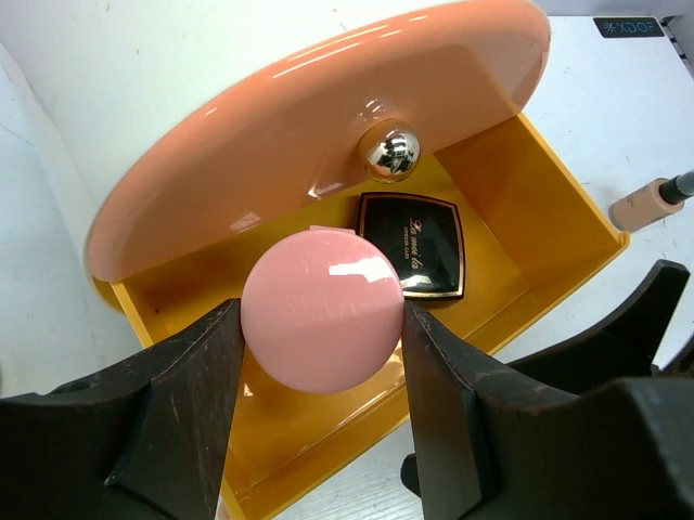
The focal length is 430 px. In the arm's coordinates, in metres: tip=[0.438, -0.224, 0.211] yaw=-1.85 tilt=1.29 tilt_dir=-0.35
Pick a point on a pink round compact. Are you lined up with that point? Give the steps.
Pink round compact: at (321, 300)
Spot straight below the gripper: (323, 312)
Offset right in the image ~ -0.003 m
Offset up in the image ~ 0.000 m
Image right, in the arm's axes = (cos(yaw), sin(yaw)) = (cos(-1.85), sin(-1.85)) = (-0.276, -0.961)
Image up, in the arm's axes = (-sin(yaw), cos(yaw)) = (0.961, -0.276)
Move = offset right * image right + offset up * image up = -0.003 * (-0.276, -0.961) + 0.000 * (0.961, -0.276) = (0.001, 0.003) m
Target = tip + move = (0.438, -0.224) + (0.001, 0.003) = (0.439, -0.221) m
Distance to move = sqrt(0.001**2 + 0.003**2) = 0.003 m
Lined up (within 0.02 m)? 0.003 < 0.02, so yes
